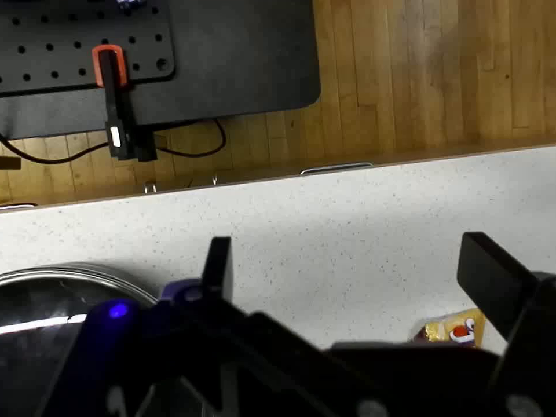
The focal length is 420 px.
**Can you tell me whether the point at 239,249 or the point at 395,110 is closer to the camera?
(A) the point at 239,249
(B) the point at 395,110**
(A)

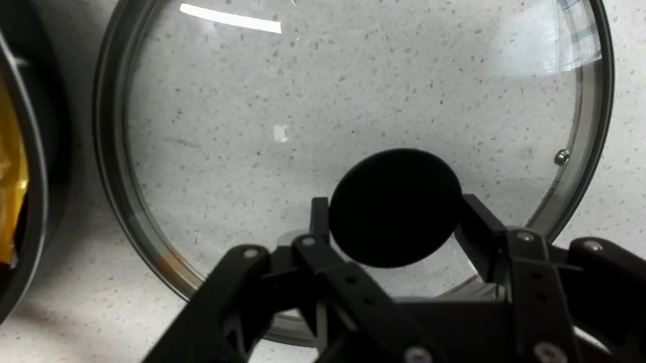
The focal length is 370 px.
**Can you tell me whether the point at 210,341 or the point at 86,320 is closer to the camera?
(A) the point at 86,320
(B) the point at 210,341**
(B)

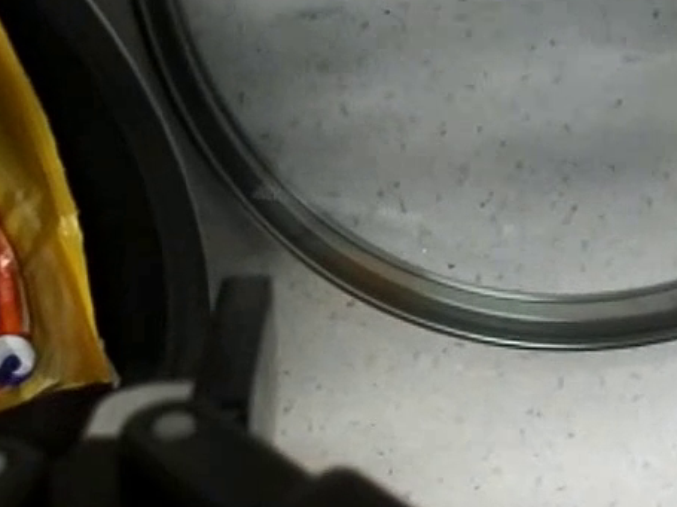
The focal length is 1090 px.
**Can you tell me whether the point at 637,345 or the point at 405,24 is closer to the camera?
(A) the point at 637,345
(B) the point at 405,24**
(B)

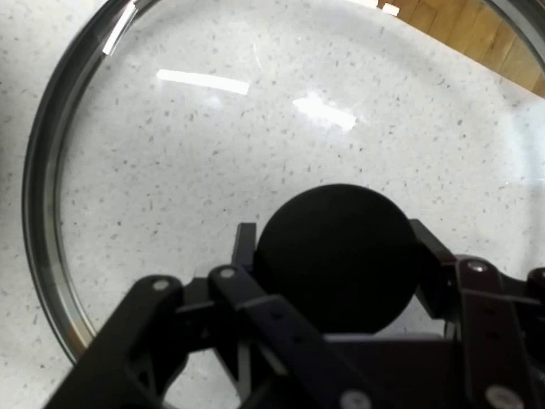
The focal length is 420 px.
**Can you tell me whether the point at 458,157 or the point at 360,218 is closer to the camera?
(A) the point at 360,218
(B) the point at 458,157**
(A)

